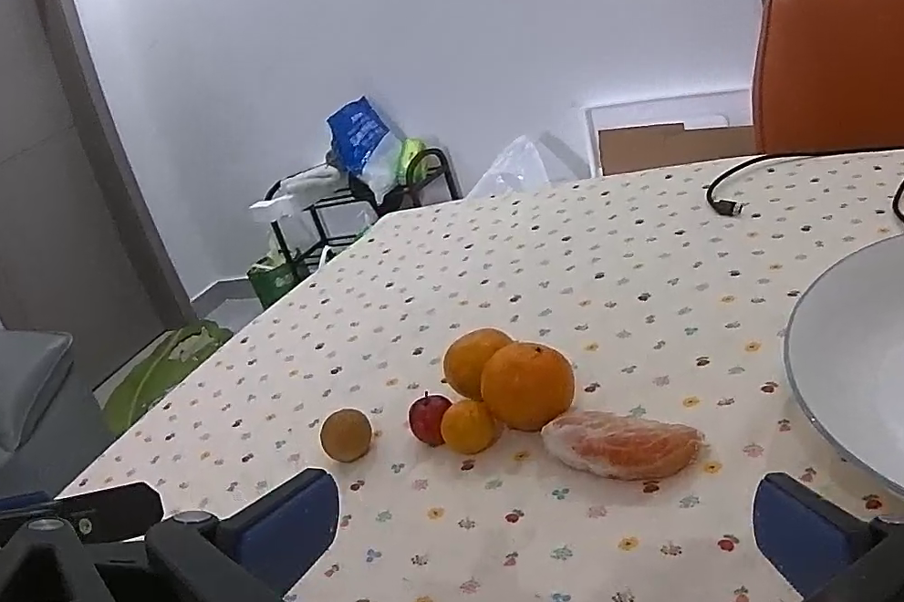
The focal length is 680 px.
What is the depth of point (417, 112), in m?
2.04
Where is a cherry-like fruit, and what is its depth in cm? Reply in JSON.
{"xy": [428, 416], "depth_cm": 32.5}
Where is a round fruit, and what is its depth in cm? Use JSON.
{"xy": [345, 434], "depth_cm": 32.8}
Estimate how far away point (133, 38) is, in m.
2.30
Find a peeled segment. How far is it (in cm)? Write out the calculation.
Position in the image: (623, 443)
Edge pixels: (541, 434), (696, 459)
Span in the image = √((696 − 541)² + (459 − 434)²) = 157 px
Physical span ≈ 6.7 cm
Distance = focal length × physical span ÷ span in the image = 680 × 6.7 ÷ 157 = 29.0 cm
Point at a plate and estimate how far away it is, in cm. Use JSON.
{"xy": [840, 369], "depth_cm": 26.6}
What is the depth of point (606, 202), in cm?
56.6
